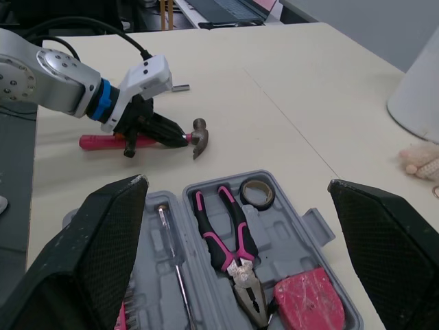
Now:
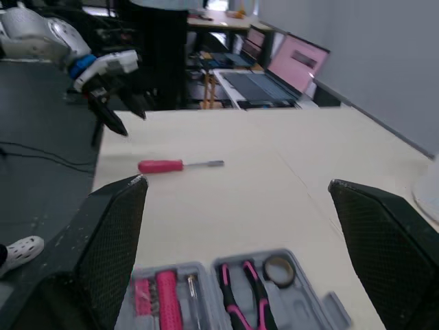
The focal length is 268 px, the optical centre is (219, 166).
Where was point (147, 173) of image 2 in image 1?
hidden
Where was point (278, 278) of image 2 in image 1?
[256, 200]
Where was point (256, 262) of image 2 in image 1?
[233, 187]
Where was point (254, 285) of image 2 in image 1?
[231, 210]
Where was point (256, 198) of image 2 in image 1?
[228, 122]
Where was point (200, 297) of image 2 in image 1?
[173, 226]
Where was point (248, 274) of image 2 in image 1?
[224, 199]
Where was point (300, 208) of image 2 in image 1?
[275, 129]
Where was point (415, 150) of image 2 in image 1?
[388, 67]
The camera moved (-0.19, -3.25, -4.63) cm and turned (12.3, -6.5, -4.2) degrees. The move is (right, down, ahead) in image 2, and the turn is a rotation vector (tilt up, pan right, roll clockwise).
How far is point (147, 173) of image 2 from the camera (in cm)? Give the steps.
In image 1: hidden, so can't triangulate
Estimated depth ≈ 51.7 cm
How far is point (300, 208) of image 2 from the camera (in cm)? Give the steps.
In image 1: (275, 129)
Lens distortion: small
Without the rotation = (275, 129) rotated by (-12.3, 6.5, 4.2) degrees = (308, 192)
Shift in y = 192 - 208 = -16 px
Pixels from centre = 192 - 166 = 26 px
Depth = (focal length · move down - pixels from centre · move ahead) / shift = (268 · (-3.25) - 26 · (-4.63)) / (-16) = (-871 - (-120.38)) / (-16) = -750.62 / (-16) = 46.9 cm
